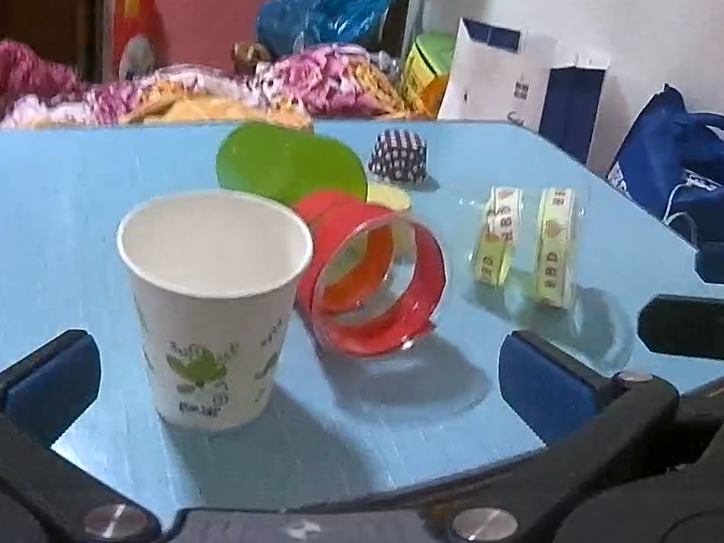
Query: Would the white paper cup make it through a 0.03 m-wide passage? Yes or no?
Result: No.
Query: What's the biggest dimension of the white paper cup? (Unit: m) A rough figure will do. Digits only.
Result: 0.09
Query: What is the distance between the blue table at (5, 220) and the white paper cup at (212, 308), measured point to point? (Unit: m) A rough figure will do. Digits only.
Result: 0.21
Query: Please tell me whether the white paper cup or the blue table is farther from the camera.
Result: blue table
